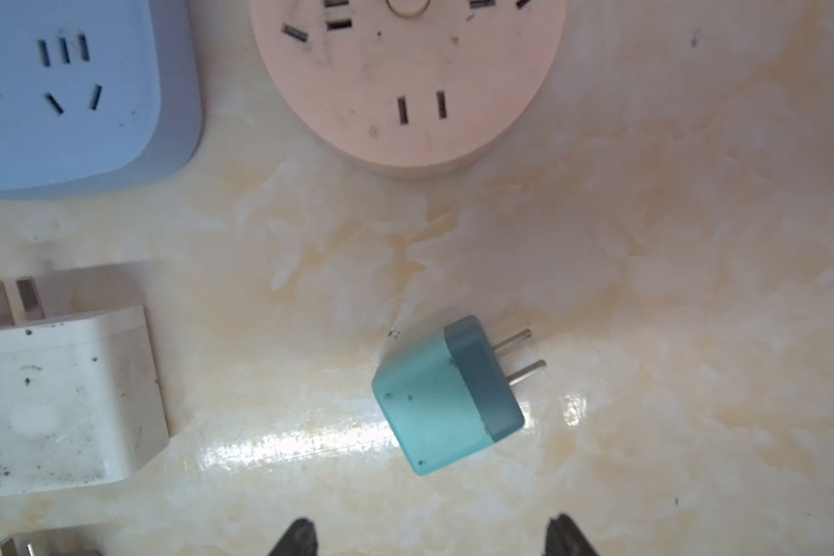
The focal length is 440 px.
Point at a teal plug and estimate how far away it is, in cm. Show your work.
Location: (444, 395)
Opposite edges: (437, 333), (493, 443)
Apparent size = √((493 − 437)² + (443 − 333)²) = 123 px
Physical size ≈ 4.2 cm
Distance = focal length × physical size / apparent size = 440 × 4.2 / 123 = 15.0 cm
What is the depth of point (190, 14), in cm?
16.3
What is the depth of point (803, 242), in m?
0.177
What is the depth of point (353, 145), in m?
0.142
